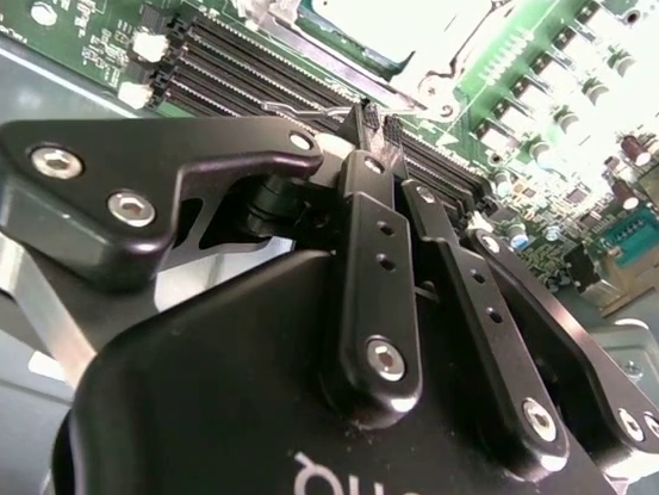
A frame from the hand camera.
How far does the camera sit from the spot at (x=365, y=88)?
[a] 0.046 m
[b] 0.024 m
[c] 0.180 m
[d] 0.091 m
c
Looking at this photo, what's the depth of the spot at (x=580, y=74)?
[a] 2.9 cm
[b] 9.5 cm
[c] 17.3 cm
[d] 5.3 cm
c
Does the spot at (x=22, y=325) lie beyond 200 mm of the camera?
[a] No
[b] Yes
a
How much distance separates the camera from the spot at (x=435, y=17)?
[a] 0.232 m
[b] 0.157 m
b
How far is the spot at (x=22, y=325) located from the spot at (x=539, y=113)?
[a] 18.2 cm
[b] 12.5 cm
a
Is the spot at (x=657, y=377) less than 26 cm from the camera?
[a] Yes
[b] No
a
